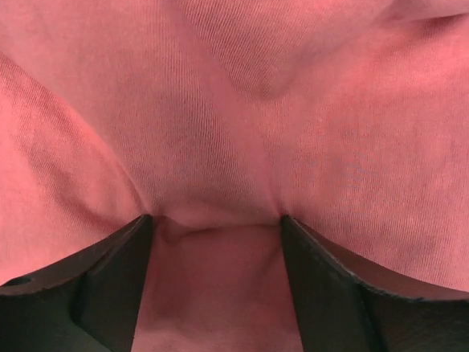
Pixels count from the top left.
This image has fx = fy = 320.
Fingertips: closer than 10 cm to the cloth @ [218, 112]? Yes
